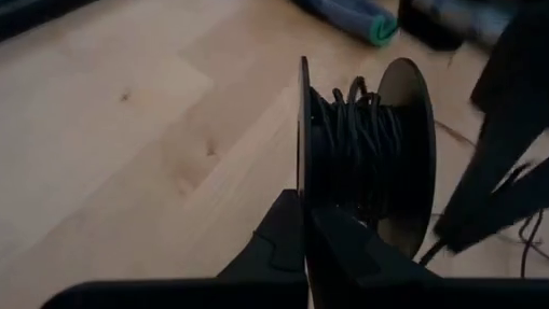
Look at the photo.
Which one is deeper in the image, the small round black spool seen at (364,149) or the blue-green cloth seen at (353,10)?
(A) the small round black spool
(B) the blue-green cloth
B
